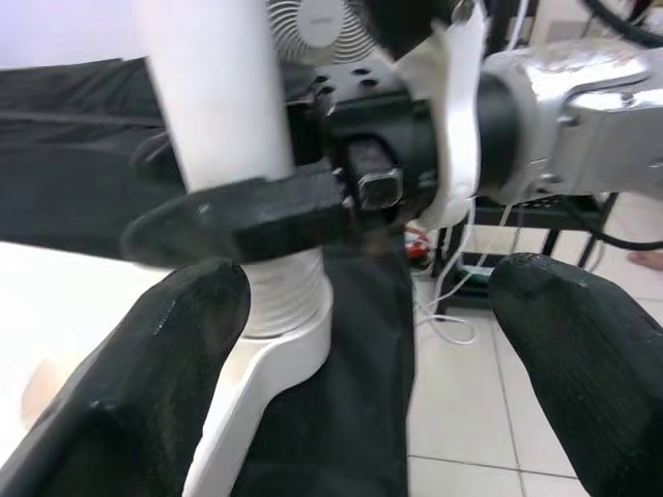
Prompt: distance camera the surface at 317,352
(in centimeters) Roughly is fine. Return JSON.
Response: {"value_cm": 22}

Prompt: depth from camera for the surface at 222,39
(in centimeters) Roughly is fine. Return JSON.
Response: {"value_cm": 13}

Prompt: camera to the surface at 618,110 distance pls
(in centimeters) Roughly is fine. Return JSON.
Response: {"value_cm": 14}

Prompt: I need to know: is the surface at 644,45 nearer the camera than the surface at 575,334 is? Return JSON.
Response: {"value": false}

Prompt: Tell me the distance between the camera and the surface at 493,113. (in centimeters) Roughly is fine. Return JSON.
Response: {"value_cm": 15}

Prompt: What's the spatial distance between the surface at 230,252 and the surface at 618,110? (in centimeters) Roughly is fine. Return JSON.
Response: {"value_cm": 14}

